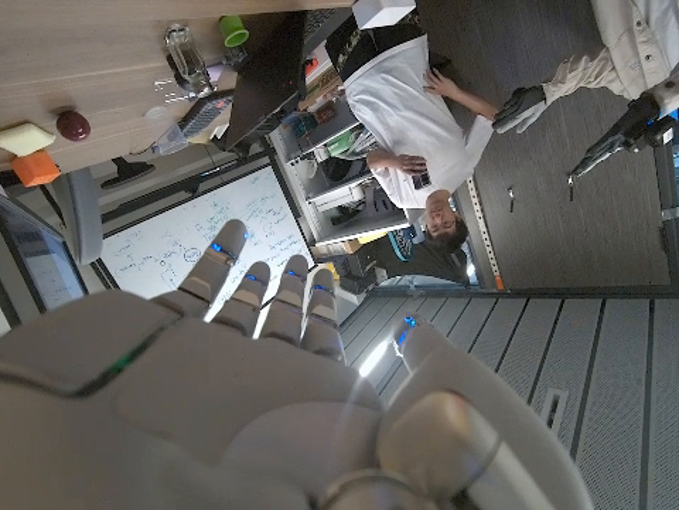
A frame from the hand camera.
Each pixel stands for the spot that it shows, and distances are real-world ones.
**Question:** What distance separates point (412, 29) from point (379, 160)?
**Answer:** 0.61 m

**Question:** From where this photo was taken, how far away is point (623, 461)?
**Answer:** 1.16 m

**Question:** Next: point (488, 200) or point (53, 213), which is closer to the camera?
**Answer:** point (53, 213)

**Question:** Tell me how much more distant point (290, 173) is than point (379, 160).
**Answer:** 0.57 m

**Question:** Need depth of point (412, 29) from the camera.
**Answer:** 1.62 m

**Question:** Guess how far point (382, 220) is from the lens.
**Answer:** 2.17 m

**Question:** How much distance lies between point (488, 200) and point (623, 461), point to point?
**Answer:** 1.37 m

